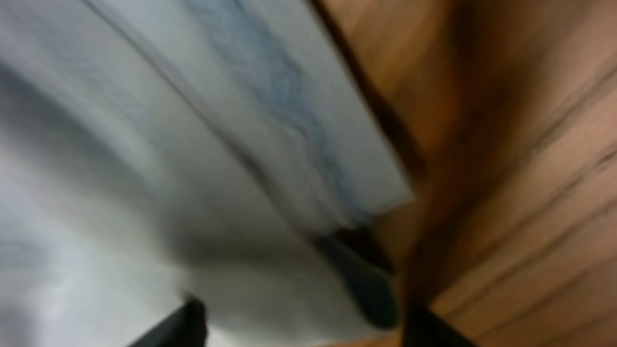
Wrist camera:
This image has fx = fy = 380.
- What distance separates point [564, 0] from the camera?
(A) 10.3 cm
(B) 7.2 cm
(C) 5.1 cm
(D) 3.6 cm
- C
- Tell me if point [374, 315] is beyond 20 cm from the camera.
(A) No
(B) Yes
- A
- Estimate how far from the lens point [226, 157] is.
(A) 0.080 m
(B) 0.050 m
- A
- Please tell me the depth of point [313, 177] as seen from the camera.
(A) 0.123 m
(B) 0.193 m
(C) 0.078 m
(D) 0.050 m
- C
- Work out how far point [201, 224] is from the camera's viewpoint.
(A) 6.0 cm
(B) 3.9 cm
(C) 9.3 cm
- C
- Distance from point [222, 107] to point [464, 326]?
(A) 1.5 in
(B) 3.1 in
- B
